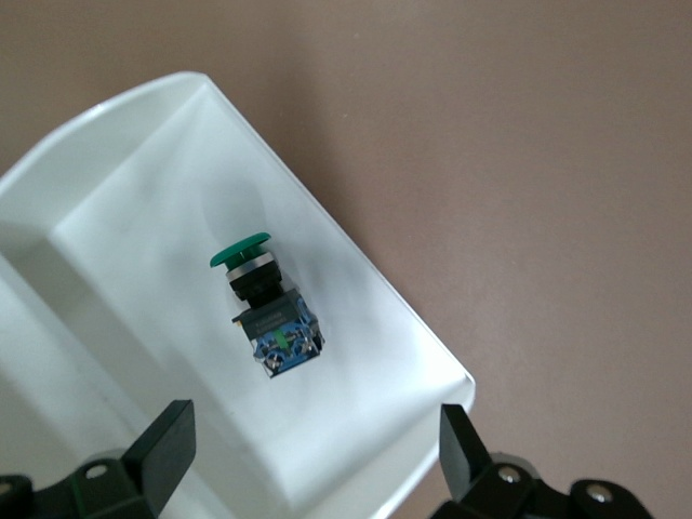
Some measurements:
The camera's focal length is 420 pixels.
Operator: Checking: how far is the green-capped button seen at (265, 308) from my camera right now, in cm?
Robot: 24 cm
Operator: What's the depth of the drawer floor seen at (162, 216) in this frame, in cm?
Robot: 27 cm
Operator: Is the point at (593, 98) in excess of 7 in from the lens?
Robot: yes
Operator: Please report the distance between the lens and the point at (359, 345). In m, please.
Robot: 0.26 m
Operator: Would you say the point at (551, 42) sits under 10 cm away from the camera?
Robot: no
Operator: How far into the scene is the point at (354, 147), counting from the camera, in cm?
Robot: 34 cm
